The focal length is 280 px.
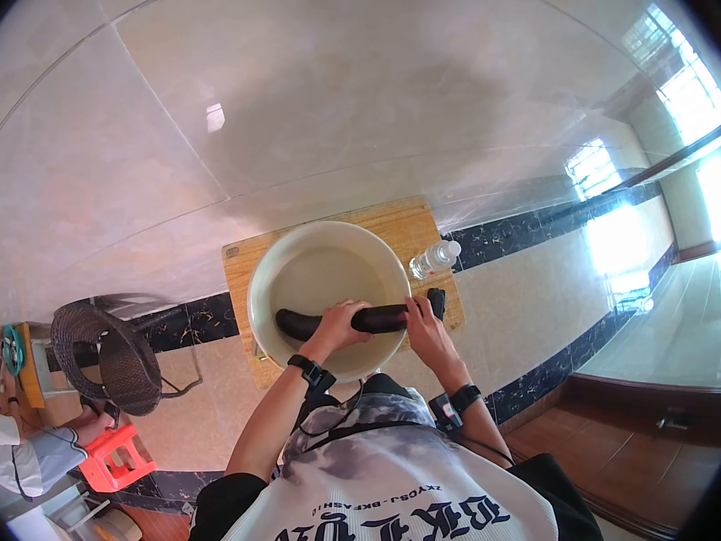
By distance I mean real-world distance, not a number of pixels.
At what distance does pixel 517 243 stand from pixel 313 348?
71.87 inches

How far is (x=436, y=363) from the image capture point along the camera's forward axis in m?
0.477

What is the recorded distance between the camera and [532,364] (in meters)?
1.643

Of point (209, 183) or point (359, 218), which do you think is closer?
point (209, 183)

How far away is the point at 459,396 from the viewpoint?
1.425 feet

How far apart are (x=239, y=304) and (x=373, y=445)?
514 mm

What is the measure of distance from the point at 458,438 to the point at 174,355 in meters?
1.604

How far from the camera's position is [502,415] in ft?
5.184

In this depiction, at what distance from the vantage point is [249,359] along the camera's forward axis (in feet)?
2.177

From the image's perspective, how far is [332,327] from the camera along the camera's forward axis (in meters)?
0.510

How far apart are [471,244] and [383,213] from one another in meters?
1.126

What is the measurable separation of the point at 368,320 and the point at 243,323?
338 mm

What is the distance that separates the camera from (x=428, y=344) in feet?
1.599

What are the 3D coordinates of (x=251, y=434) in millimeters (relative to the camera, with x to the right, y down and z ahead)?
(-164, 254, 349)

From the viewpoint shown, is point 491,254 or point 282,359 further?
point 491,254

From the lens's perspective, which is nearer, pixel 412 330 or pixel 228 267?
pixel 412 330

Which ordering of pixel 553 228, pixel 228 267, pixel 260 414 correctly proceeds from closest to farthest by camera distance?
pixel 260 414 → pixel 228 267 → pixel 553 228

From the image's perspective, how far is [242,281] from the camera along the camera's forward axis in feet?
2.274

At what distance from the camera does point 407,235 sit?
0.783m

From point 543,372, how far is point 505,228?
44.35 inches

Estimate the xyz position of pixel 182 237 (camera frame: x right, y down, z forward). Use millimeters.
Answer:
(-418, -78, 553)

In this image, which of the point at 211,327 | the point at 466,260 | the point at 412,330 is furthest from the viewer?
the point at 466,260

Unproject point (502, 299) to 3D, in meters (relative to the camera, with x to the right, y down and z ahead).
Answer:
(0.940, 0.191, 1.666)
